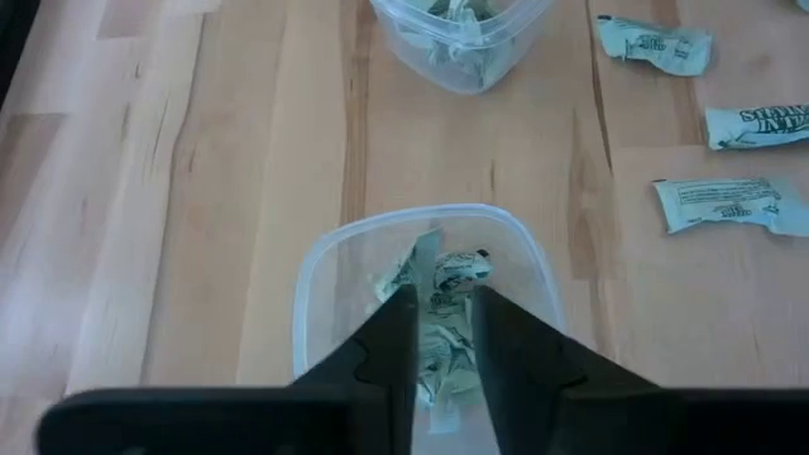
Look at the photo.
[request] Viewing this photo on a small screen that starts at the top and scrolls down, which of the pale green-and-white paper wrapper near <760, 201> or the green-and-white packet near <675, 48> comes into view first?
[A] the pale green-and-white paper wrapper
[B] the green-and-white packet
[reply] [B]
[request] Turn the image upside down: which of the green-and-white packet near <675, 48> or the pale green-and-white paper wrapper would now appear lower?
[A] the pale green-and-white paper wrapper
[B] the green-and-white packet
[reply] [B]
